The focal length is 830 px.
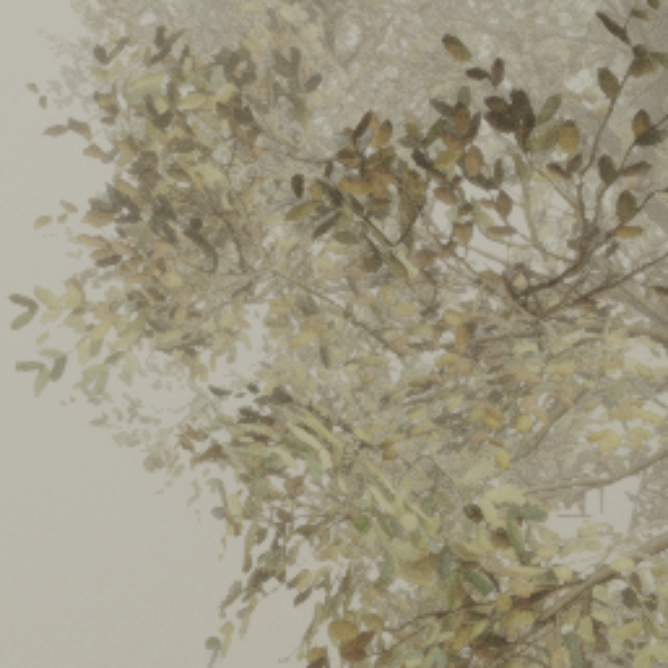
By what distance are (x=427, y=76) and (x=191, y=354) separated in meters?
3.47

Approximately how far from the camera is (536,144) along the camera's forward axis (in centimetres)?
345

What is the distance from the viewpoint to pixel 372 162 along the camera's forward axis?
10.8 feet

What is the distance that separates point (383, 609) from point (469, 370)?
2.38 metres

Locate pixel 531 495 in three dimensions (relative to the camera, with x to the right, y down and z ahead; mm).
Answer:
(1203, 955, 6256)

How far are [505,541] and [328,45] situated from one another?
10.7ft

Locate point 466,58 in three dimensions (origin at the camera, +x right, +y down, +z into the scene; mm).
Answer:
(473, -1025, 3071)

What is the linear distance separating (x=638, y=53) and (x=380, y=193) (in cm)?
101

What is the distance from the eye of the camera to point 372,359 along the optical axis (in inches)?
149

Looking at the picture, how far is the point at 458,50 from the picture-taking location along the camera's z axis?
10.00 feet

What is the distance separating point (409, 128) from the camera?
10.4ft

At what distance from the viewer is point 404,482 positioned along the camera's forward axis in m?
4.01

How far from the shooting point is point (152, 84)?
3.80m

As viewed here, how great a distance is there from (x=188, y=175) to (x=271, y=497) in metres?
1.69

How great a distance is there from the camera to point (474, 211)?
371 centimetres

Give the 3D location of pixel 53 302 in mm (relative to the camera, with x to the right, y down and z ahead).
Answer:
(-1340, -152, 3843)

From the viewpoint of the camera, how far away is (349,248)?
4308mm
